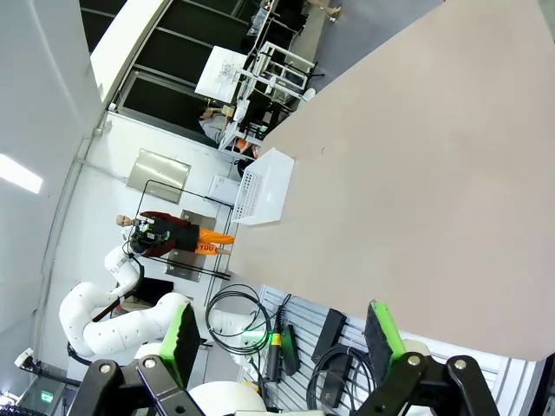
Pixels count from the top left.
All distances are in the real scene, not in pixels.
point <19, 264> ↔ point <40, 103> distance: 1.67 metres.
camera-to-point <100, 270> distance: 3.75 metres.
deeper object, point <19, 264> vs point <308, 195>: Point <19, 264>.
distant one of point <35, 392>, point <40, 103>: Point <35, 392>.
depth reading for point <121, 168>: 3.95 metres.
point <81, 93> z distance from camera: 2.79 metres.
